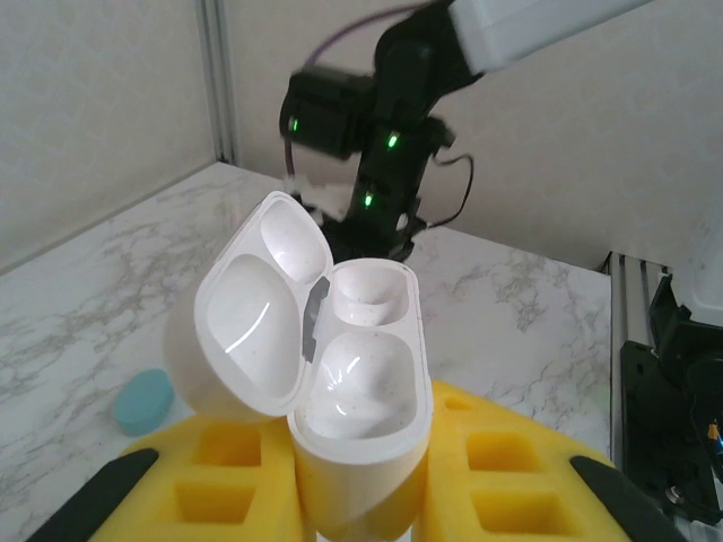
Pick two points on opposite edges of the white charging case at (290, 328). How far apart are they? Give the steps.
Real size ≈ 4.4 cm
Endpoints: (216, 256), (423, 457)
Apparent size = √((423 - 216)² + (457 - 256)²) = 289 px
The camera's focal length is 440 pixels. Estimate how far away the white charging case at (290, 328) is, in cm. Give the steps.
Distance from the camera = focal length · real size / apparent size = 440 · 4.4 / 289 = 6.7 cm
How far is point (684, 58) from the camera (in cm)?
53.6
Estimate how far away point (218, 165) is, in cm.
84.6
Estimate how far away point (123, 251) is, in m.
0.606
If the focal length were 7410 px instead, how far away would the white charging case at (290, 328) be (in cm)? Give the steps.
Distance from the camera = focal length · real size / apparent size = 7410 · 4.4 / 289 = 112.8 cm
